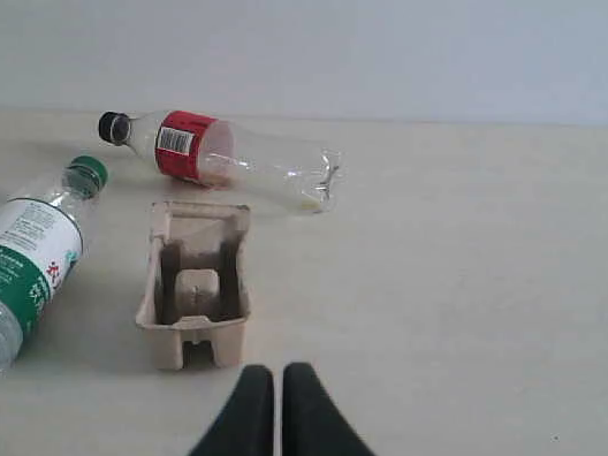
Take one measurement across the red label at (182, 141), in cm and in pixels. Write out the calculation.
Actual size ≈ 5.9 cm
Edge pixels: (172, 175), (191, 113)
Size in the image = sqrt((191 - 172)^2 + (175 - 113)^2) = 65 px
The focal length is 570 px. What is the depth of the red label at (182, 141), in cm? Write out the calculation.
Depth = focal length * actual size / size in the image = 570 * 5.9 / 65 = 51.7 cm
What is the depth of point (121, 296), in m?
0.406
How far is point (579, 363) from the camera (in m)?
0.363
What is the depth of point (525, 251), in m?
0.461
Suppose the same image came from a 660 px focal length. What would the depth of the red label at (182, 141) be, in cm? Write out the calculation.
Depth = focal length * actual size / size in the image = 660 * 5.9 / 65 = 59.9 cm
